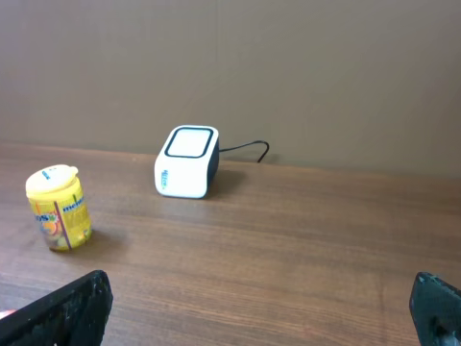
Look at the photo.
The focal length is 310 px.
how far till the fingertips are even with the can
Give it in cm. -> approx. 24.7 cm
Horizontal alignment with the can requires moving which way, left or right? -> left
